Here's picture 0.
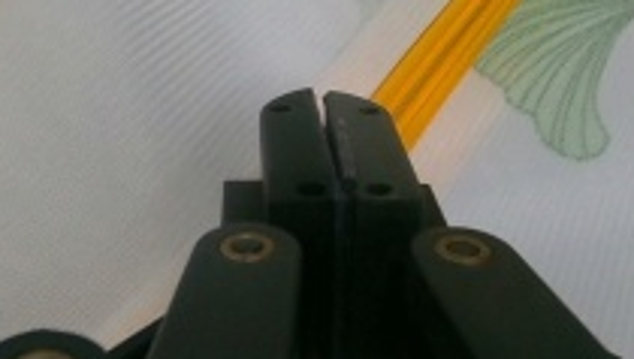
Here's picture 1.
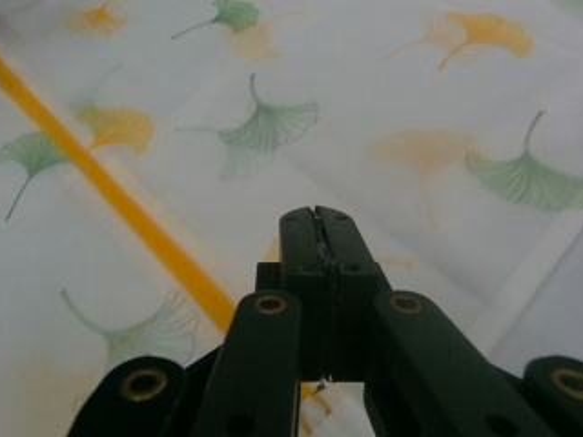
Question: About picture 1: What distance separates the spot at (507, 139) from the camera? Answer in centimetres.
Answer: approximately 19.8 centimeters

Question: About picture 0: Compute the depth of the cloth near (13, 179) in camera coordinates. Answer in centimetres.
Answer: approximately 10.6 centimeters

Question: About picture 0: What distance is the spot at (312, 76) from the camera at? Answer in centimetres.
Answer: approximately 11.9 centimeters

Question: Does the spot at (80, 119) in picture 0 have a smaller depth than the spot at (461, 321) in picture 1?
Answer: yes

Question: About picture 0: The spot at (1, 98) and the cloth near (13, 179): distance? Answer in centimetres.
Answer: approximately 1.5 centimeters

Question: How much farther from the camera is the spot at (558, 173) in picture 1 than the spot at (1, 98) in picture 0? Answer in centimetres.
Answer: 7.6 centimeters

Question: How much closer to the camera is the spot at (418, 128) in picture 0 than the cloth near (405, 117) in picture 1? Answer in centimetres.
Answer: 9.3 centimeters

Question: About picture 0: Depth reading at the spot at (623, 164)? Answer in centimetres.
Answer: approximately 12.4 centimeters

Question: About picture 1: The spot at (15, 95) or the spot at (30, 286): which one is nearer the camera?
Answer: the spot at (30, 286)

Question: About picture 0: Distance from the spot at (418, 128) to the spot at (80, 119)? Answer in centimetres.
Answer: approximately 5.9 centimeters

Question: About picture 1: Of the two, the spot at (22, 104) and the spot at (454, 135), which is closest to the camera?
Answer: the spot at (454, 135)

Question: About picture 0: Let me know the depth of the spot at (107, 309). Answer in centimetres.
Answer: approximately 10.3 centimeters

